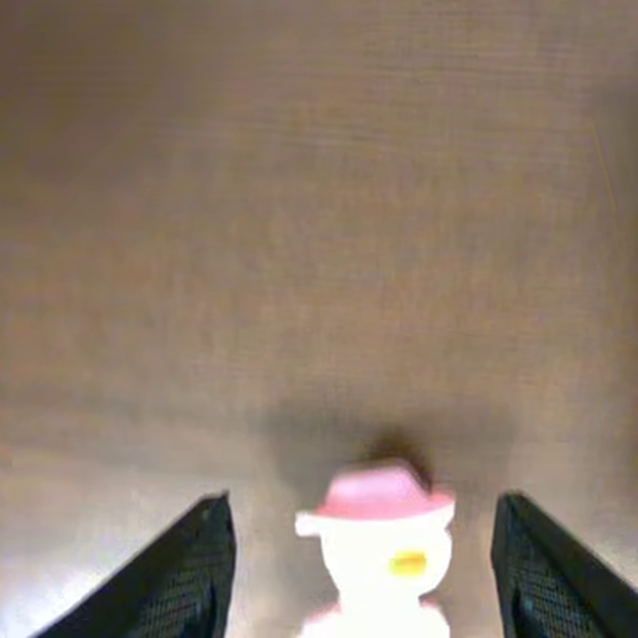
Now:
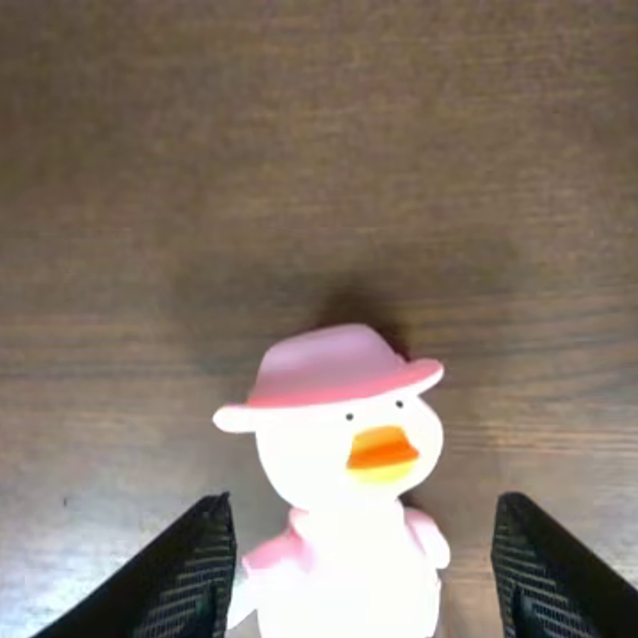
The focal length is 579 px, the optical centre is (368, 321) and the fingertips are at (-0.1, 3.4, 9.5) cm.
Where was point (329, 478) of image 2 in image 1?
[370, 574]
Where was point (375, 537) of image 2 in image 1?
[400, 617]
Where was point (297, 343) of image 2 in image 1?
[356, 475]
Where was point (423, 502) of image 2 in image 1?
[433, 595]
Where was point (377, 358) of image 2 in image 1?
[410, 491]
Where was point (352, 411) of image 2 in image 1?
[390, 529]
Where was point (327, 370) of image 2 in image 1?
[375, 496]
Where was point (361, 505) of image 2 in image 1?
[392, 595]
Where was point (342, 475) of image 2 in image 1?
[380, 573]
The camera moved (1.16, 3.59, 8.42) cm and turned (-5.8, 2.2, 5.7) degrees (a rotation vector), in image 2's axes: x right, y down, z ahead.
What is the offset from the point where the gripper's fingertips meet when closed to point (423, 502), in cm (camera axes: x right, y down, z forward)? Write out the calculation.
Same point in image 1: (433, 595)
Lens distortion: small, but the point shifts too little to triangulate reliably
Estimated depth ≈ 19.7 cm
Right of the camera = (x − centre x) × depth / focal length = (423 − 368) × 19.7 / 579 = 1.9 cm
Down from the camera = (y − centre y) × depth / focal length = (502 − 321) × 19.7 / 579 = 6.2 cm
Offset = (right, down, depth) − fingertips = (1.9, 6.2, 19.7) − (-0.1, 3.4, 9.5) = (2.0, 2.8, 10.2) cm
Between the fingers? no
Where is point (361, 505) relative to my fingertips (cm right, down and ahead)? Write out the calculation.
Same point in image 1: (392, 595)
Lens distortion: small
With the camera's turn undone = (392, 595) rotated by (5.8, -2.2, -5.7) degrees = (392, 524)
Disparity in x = 392 − 361 = 31 px
Pixels from centre = 392 − 368 = 24 px
Depth = (focal length × move right − pixels from centre × move ahead) / disparity = (579 × 1.16 − 24 × 8.42) / 31 = (671.64 − 202.08) / 31 = 469.56 / 31 = 15.1 cm
Right of the camera = (x − centre x) × depth / focal length = (361 − 368) × 15.1 / 579 = -0.2 cm
Down from the camera = (y − centre y) × depth / focal length = (505 − 321) × 15.1 / 579 = 4.8 cm
Offset = (right, down, depth) − fingertips = (-0.2, 4.8, 15.1) − (-0.1, 3.4, 9.5) = (-0.1, 1.4, 5.6) cm
Between the fingers? no
